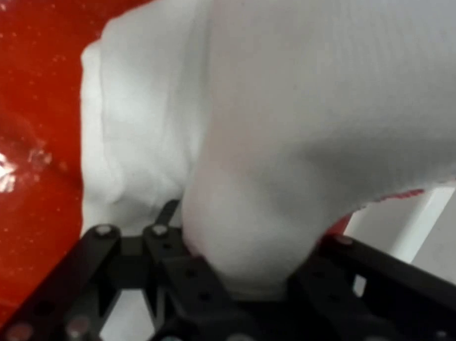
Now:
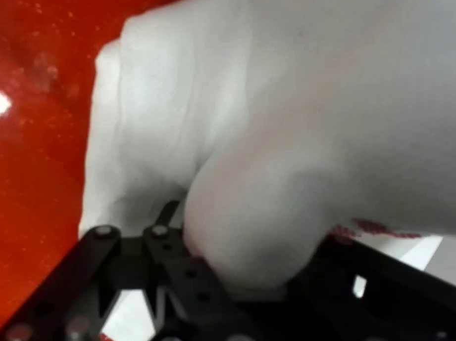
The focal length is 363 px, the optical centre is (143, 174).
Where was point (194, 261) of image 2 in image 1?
on the gripper
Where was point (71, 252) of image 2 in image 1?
on the gripper
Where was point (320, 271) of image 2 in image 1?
on the gripper
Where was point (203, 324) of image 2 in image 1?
on the gripper
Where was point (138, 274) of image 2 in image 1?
on the gripper
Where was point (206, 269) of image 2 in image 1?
on the gripper
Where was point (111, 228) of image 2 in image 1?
on the gripper
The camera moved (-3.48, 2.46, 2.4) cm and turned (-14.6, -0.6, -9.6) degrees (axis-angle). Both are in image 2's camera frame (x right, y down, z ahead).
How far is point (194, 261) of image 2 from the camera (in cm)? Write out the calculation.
Same point in image 1: it moves with the camera, so can't triangulate
Depth ≈ 10.4 cm
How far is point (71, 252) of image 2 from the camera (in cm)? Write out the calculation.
Same point in image 1: it moves with the camera, so can't triangulate
Depth ≈ 11.5 cm
